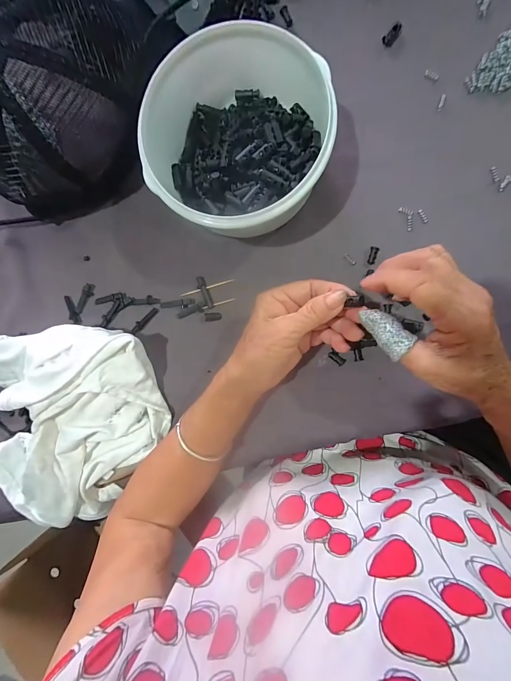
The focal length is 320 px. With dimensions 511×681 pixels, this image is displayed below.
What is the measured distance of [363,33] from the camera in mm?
322

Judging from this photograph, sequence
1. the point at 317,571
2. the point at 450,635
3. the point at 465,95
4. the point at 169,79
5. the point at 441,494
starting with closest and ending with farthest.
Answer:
the point at 450,635, the point at 317,571, the point at 441,494, the point at 169,79, the point at 465,95

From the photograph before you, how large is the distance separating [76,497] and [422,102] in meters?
0.553

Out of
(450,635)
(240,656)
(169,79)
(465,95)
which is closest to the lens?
(450,635)

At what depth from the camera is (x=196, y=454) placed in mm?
290

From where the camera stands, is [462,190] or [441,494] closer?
[441,494]

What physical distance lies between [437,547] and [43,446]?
0.355 m

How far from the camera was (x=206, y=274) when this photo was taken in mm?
347

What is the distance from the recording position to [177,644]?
0.196 metres

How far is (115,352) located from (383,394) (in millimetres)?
266

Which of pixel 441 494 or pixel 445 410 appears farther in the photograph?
pixel 445 410

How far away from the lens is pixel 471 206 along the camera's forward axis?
319 mm

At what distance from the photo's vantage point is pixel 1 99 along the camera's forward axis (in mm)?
245

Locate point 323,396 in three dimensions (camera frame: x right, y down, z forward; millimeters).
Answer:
(70, 58, 324)

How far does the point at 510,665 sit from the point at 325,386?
21.1cm

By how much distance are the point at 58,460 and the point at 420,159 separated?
0.500 m

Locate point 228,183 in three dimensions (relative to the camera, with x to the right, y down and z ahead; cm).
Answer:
(-2.5, -14.3, 28.8)

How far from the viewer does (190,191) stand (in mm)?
317

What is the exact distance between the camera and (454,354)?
21.5cm

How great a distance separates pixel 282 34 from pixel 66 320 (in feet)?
1.098

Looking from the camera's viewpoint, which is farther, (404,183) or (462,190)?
(404,183)

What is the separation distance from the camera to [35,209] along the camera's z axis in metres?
0.337

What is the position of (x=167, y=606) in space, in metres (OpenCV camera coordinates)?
(-0.061, 0.184, 0.218)
